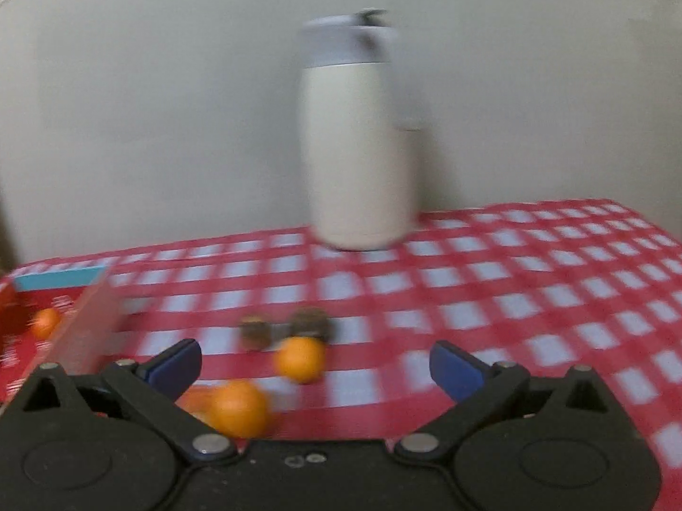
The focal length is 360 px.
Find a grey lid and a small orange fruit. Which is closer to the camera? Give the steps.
Grey lid: at (331, 40), depth: about 30.8 cm
Small orange fruit: at (300, 357), depth: about 22.9 cm
Depths: 22.9 < 30.8
Closer to the camera: small orange fruit
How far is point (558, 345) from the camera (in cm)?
22.7
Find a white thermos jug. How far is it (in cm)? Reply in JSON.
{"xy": [358, 111], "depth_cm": 33.1}
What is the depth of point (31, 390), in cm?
6.2
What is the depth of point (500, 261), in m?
0.35
